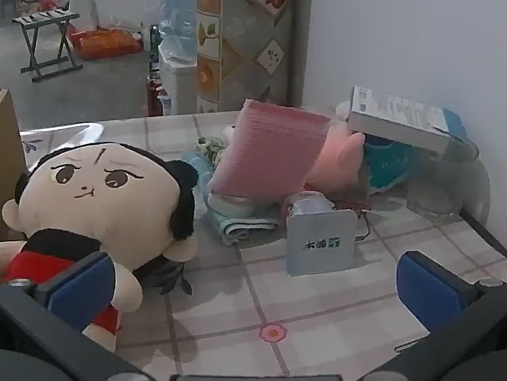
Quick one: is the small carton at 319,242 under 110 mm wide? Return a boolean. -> True
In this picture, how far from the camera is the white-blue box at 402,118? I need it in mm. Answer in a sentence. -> The depth of the white-blue box at 402,118 is 430 mm.
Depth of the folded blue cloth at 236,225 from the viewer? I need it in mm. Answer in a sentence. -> The folded blue cloth at 236,225 appears at a camera distance of 394 mm.
